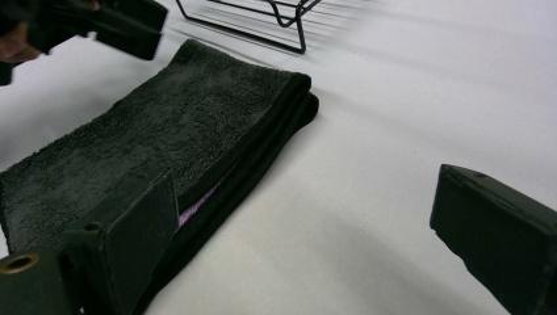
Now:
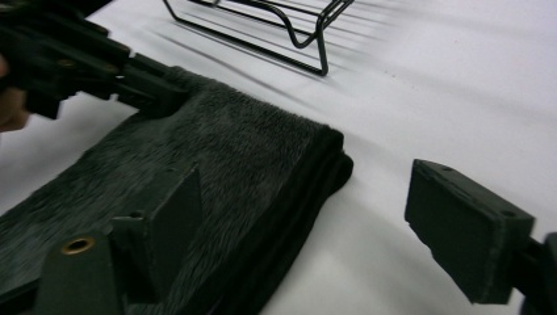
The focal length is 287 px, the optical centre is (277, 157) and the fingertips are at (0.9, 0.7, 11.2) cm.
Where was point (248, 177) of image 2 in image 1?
[243, 110]
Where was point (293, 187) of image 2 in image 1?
[272, 112]
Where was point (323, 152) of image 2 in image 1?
[296, 88]
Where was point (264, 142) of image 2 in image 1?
[255, 89]
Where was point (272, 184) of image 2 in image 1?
[260, 113]
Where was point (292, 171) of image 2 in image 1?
[273, 102]
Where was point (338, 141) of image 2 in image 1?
[307, 82]
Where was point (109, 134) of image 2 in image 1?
[134, 90]
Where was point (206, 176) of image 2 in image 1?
[213, 110]
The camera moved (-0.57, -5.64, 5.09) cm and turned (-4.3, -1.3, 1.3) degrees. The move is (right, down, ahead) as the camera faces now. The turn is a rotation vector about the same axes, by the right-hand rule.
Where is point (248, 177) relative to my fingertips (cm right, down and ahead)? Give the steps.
In image 1: (243, 110)
Lens distortion: small
Corrected for the turn = (243, 110) rotated by (4.3, 1.3, -1.3) degrees = (248, 88)
Parallax in y = 88 - 177 = -89 px
Pixels from centre = 88 - 157 = -69 px
Depth = (focal length · move down - pixels from centre · move ahead) / parallax = (287 · (-5.64) - (-69) · 5.09) / (-89) = (-1618.68 - (-351.21)) / (-89) = -1267.47 / (-89) = 14.2 cm
Right of the camera = (x - centre x) · depth / focal length = (248 - 277) · 14.2 / 287 = -1.4 cm
Down from the camera = (y - centre y) · depth / focal length = (177 - 157) · 14.2 / 287 = 1.0 cm
From the fingertips = (right, down, depth) - fingertips = (-1.4, 1.0, 14.2) - (0.9, 0.7, 11.2) = (-2.3, 0.3, 3.0) cm
Between the fingers? no
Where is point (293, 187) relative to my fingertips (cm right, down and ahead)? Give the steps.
In image 1: (272, 112)
Lens distortion: small
Corrected for the turn = (272, 112) rotated by (4.3, 1.3, -1.3) degrees = (277, 90)
Parallax in y = 90 - 187 = -97 px
Pixels from centre = 90 - 157 = -67 px
Depth = (focal length · move down - pixels from centre · move ahead) / parallax = (287 · (-5.64) - (-67) · 5.09) / (-97) = (-1618.68 - (-341.03)) / (-97) = -1277.65 / (-97) = 13.2 cm
Right of the camera = (x - centre x) · depth / focal length = (293 - 277) · 13.2 / 287 = 0.7 cm
Down from the camera = (y - centre y) · depth / focal length = (187 - 157) · 13.2 / 287 = 1.4 cm
From the fingertips = (right, down, depth) - fingertips = (0.7, 1.4, 13.2) - (0.9, 0.7, 11.2) = (-0.2, 0.7, 2.0) cm
Between the fingers? no
